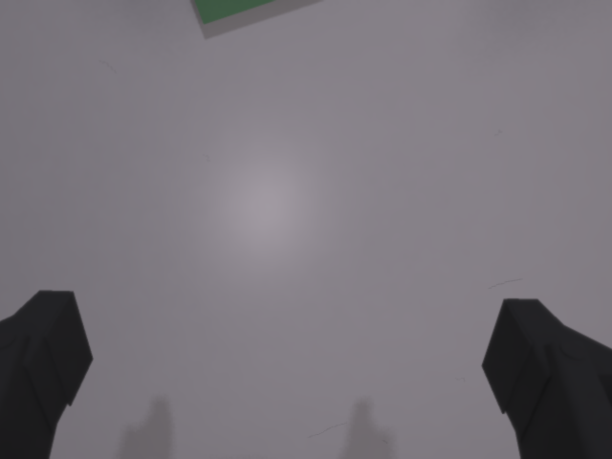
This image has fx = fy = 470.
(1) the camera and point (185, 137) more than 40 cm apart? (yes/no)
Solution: No
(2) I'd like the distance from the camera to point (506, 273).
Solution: Its depth is about 22.9 cm.
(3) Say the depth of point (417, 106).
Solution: Looks like 18.4 cm.
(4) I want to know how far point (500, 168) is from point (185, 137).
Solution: Looks like 13.0 cm.
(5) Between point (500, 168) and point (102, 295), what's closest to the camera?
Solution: It's point (500, 168).
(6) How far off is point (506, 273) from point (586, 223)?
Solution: About 4.0 cm, straight-line.
